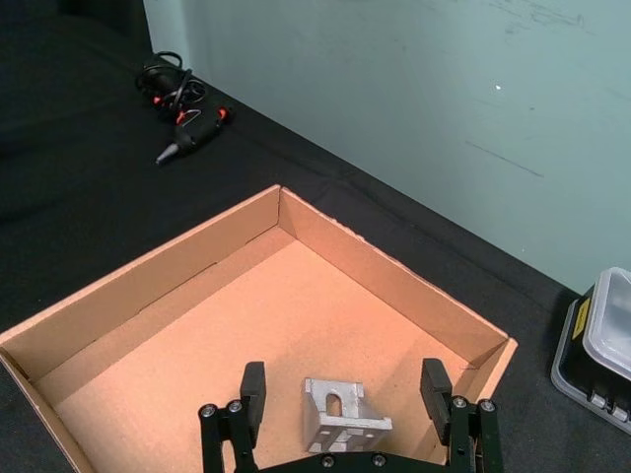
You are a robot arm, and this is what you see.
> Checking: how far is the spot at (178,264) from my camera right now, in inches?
Approximately 10.3 in.
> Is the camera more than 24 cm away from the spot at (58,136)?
Yes.
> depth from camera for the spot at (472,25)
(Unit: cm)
Approximately 52.1 cm.
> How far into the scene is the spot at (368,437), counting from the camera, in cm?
Approximately 18.6 cm.
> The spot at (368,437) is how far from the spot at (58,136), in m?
Approximately 0.395 m.
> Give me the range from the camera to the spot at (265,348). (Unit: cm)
Approximately 24.6 cm.
